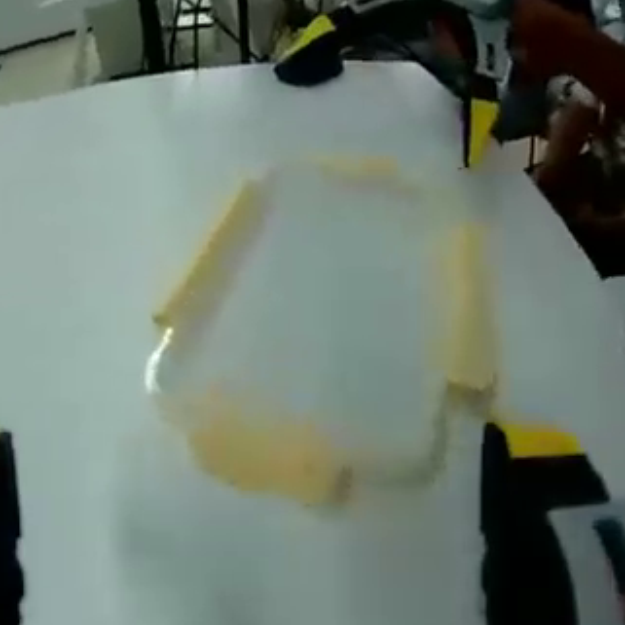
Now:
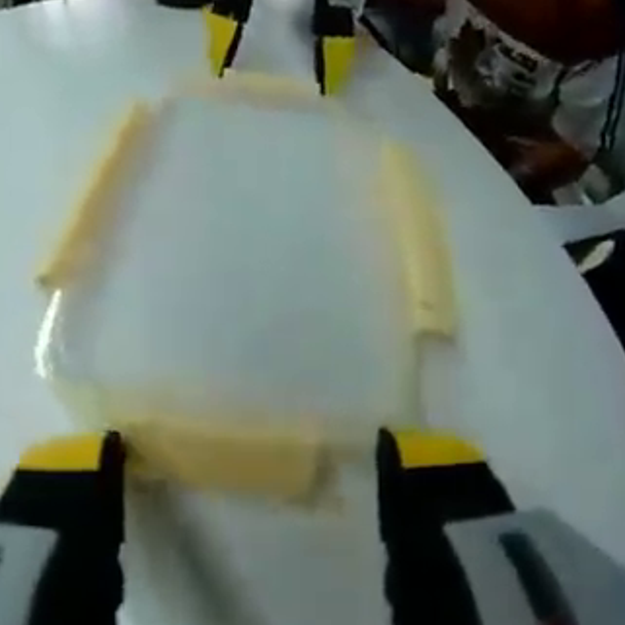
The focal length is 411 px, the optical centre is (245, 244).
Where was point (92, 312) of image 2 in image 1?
[195, 345]
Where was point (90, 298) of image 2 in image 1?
[196, 336]
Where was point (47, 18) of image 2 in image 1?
[178, 88]
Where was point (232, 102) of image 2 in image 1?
[334, 180]
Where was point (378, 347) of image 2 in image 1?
[421, 400]
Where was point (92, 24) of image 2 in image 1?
[219, 97]
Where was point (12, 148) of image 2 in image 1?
[144, 208]
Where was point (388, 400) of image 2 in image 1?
[419, 435]
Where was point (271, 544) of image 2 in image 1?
[292, 541]
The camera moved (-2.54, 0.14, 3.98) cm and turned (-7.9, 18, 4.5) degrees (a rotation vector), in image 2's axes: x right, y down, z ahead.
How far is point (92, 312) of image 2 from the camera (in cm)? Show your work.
Same point in image 1: (195, 345)
Lens distortion: too large to triangulate
Estimated depth ~ 15.3 cm
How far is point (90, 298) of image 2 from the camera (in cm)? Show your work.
Same point in image 1: (196, 336)
Lens distortion: too large to triangulate
Estimated depth ~ 15.6 cm
